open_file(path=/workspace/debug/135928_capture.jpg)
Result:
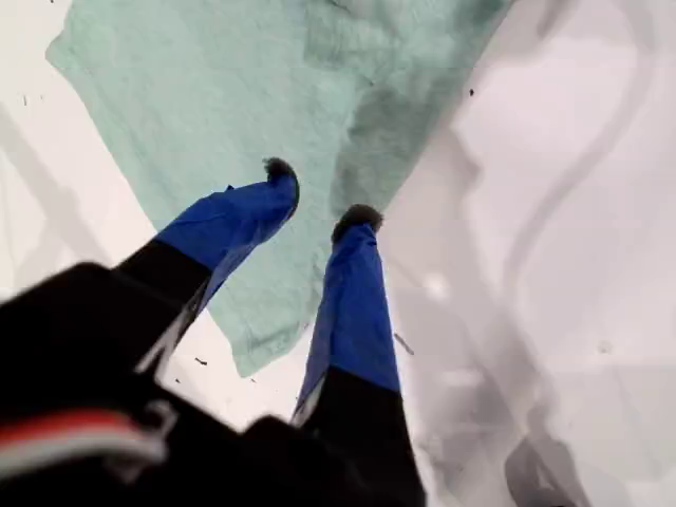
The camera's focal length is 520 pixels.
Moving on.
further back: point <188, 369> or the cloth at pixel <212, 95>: point <188, 369>
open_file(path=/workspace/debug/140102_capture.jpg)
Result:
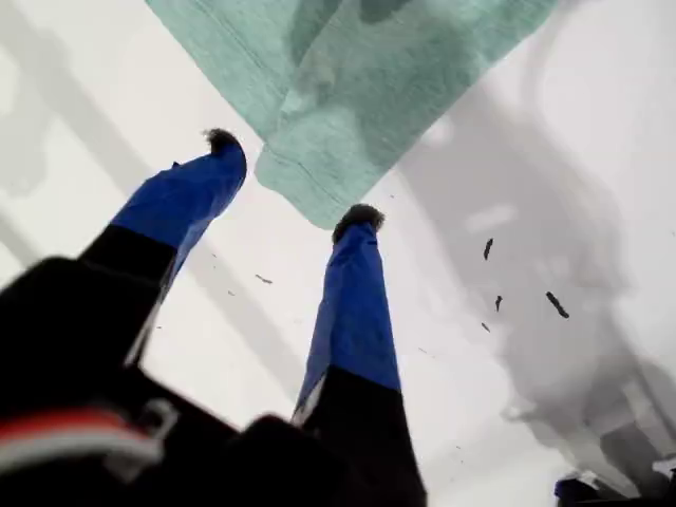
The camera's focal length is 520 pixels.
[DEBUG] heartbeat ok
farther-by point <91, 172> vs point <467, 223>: 3.1 inches
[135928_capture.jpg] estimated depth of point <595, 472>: 11.0 inches
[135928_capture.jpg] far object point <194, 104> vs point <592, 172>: point <194, 104>
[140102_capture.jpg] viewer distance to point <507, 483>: 12.8 inches
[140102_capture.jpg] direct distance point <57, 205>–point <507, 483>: 13.3 inches
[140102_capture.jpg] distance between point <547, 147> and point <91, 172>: 10.0 inches
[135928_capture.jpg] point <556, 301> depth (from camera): 10.5 inches
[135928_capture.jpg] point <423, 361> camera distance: 12.2 inches
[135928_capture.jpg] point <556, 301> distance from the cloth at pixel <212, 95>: 8.6 inches
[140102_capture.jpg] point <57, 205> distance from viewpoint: 13.6 inches
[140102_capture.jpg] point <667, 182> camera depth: 7.6 inches
